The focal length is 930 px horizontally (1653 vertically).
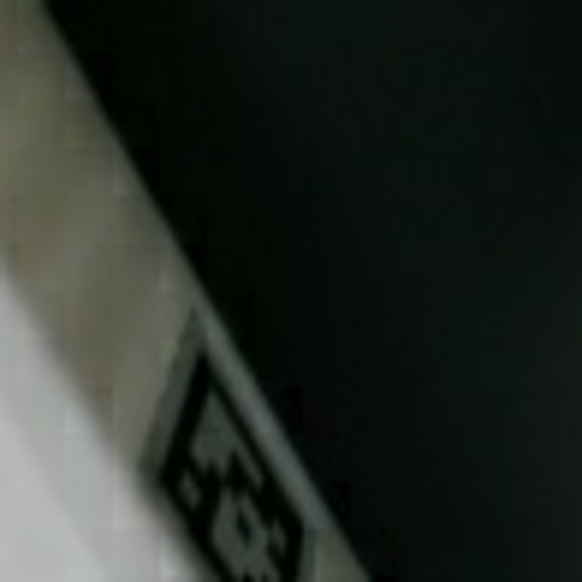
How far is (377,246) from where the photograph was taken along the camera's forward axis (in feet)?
0.407

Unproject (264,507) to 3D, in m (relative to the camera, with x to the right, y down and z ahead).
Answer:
(-0.003, 0.015, 0.119)

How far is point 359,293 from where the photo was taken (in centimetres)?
12.6

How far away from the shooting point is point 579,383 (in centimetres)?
12.4

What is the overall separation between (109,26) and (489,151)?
4.9 cm

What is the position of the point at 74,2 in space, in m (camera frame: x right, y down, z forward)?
(-0.027, -0.020, 0.123)

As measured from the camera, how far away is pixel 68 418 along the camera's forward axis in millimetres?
100

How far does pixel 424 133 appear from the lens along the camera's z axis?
0.120 m

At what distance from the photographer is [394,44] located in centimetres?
11.8

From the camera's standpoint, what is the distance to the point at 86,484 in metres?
0.101

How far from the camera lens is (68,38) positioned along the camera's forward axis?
12.4cm

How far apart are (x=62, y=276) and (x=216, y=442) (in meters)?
0.022

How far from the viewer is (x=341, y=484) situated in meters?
0.132

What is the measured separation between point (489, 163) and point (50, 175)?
5.3 cm

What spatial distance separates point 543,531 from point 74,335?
0.066 meters

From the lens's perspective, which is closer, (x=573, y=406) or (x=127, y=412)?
(x=127, y=412)

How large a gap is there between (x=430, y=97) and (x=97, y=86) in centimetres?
4.3

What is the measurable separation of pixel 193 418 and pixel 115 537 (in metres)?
0.016

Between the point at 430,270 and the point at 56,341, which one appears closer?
the point at 56,341

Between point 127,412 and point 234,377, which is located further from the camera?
point 234,377

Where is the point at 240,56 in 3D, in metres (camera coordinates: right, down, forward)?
(-0.006, -0.017, 0.121)
